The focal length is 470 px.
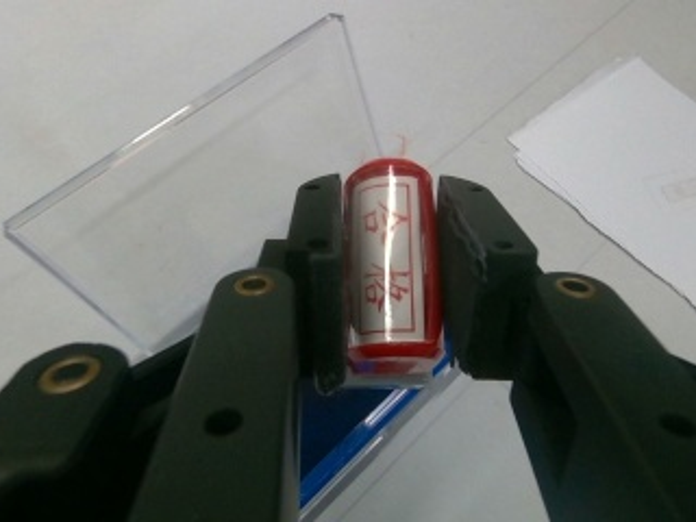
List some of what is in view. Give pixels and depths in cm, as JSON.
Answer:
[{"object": "red stamp", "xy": [392, 270], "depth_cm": 10.2}]

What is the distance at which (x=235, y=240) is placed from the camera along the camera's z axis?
0.242 metres

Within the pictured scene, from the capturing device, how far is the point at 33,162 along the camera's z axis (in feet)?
0.866

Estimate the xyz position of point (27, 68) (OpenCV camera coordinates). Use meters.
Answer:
(-0.198, -0.119, 0.293)

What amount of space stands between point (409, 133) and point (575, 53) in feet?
0.400

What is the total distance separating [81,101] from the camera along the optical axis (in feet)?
0.923

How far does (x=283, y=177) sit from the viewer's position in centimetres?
25.6

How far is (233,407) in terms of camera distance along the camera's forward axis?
5.6 centimetres

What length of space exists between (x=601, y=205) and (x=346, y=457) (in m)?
0.181

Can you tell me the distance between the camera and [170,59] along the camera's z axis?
0.294 meters

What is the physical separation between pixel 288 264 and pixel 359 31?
0.261 meters

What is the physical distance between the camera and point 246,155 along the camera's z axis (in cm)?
26.3

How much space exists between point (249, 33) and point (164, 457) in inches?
12.01

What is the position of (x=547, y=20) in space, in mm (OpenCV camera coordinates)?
(128, -155, 300)

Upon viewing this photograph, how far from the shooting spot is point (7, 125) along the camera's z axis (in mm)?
275

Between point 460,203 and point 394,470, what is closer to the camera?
point 460,203

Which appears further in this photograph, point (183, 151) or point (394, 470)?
point (183, 151)

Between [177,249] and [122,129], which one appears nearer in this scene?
[177,249]
